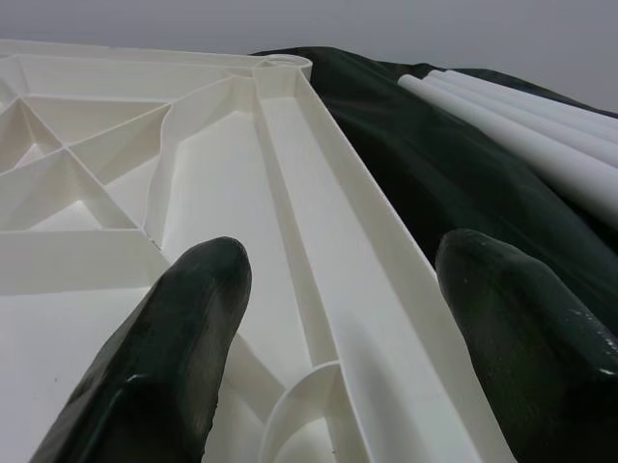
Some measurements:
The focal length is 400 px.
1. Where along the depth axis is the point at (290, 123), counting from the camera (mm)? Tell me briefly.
The camera is separated from the point at (290, 123) by 304 mm.
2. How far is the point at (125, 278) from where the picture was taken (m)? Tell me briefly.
The z-distance from the camera to the point at (125, 278) is 0.164 m.
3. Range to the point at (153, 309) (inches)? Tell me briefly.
From the viewpoint of this photo, the point at (153, 309) is 2.5 in away.
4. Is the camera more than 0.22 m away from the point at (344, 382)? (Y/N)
N
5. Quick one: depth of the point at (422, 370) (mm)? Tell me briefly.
In this image, the depth of the point at (422, 370) is roughly 144 mm.
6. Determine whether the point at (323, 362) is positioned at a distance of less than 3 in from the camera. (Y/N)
N
